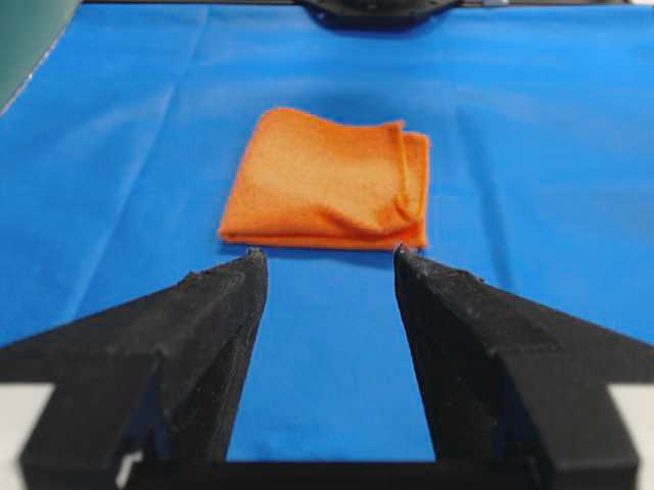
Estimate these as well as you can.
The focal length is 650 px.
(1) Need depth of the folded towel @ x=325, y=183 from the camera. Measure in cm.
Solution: Approximately 49.1 centimetres.
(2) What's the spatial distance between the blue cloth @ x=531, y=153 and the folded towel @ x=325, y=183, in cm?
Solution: Just about 18.7 centimetres.
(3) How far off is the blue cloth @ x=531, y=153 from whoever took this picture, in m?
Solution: That's 0.549 metres.
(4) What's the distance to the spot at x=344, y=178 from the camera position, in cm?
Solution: 49.6 centimetres, roughly.
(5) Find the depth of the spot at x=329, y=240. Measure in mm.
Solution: Roughly 463 millimetres from the viewpoint.
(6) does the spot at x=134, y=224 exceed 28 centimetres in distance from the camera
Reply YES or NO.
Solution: YES
